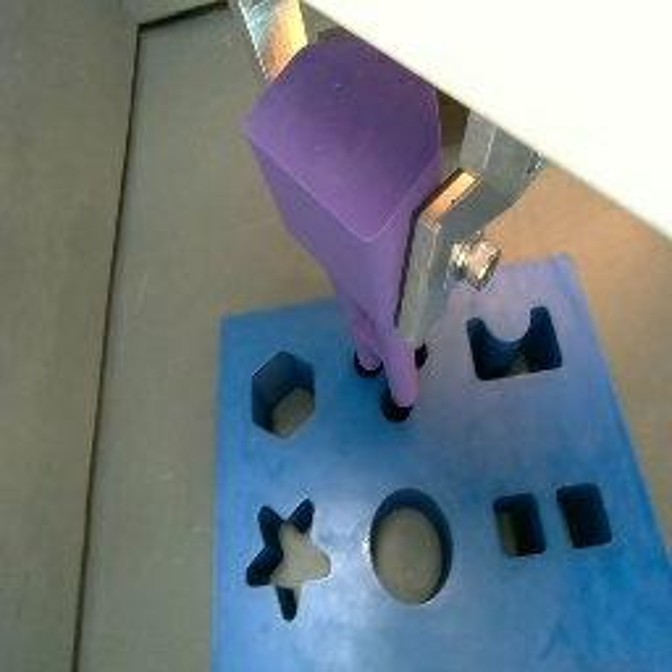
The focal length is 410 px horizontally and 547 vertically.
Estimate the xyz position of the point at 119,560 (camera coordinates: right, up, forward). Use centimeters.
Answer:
(-14.3, -11.4, 28.0)

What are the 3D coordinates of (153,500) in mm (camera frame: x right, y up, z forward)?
(-124, -86, 291)

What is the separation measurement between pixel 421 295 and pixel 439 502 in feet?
0.398

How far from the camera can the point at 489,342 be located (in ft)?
0.836

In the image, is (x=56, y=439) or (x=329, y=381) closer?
(x=329, y=381)

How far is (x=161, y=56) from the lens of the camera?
1.523 ft

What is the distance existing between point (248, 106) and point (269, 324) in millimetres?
229

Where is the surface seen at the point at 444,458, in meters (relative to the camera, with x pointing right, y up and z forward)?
(0.065, -0.050, 0.227)

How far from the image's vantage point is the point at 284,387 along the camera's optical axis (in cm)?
29.1

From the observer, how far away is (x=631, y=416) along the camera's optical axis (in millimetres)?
269

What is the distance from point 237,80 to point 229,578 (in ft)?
1.223

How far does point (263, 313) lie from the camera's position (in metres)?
0.273

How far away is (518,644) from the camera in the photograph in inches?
7.62

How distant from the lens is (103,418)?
31.8cm

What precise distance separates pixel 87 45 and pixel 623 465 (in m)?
0.525

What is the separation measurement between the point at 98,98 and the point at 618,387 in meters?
0.488

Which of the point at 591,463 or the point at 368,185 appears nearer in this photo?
the point at 368,185

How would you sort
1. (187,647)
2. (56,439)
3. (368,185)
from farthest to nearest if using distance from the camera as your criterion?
(56,439) > (187,647) > (368,185)

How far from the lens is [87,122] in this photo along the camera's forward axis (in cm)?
38.6

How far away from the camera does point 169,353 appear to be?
1.084 ft

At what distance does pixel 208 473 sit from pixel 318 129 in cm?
22.1

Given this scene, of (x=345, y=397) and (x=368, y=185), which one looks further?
(x=345, y=397)

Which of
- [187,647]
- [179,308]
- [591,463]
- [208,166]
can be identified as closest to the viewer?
[591,463]
